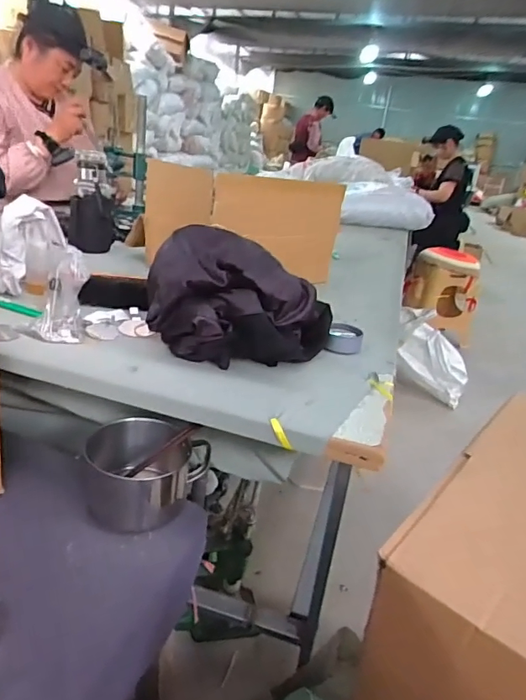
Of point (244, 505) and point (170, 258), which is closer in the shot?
point (170, 258)

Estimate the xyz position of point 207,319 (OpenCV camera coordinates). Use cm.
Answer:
(-7.0, -3.8, 61.3)

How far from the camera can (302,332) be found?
2.431ft

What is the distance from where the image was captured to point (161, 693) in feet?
2.46

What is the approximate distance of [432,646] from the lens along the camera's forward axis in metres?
0.47

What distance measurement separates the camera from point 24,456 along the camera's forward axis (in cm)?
70.5

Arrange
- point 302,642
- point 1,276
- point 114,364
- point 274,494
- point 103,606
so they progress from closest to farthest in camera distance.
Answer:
point 103,606, point 114,364, point 1,276, point 302,642, point 274,494

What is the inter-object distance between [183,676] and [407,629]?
2.128ft

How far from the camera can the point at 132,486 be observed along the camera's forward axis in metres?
0.62

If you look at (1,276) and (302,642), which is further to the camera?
(302,642)

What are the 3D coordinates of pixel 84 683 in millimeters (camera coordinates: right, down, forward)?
(-169, 316, 464)

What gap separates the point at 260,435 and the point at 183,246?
292 mm

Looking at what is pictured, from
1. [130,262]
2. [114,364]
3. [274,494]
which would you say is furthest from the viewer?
[274,494]

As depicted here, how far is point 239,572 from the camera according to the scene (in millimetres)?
990

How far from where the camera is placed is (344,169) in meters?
2.35

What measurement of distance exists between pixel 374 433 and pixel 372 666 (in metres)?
0.25

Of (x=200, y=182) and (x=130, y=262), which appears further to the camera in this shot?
(x=130, y=262)

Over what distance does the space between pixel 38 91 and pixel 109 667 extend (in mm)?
1584

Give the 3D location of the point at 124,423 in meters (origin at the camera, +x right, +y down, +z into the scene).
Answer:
(-0.189, 0.100, 0.668)

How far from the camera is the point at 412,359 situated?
2.04 metres

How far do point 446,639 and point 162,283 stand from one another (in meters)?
0.51

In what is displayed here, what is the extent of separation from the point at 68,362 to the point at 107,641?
1.066ft

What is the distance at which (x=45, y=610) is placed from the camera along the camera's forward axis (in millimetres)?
509
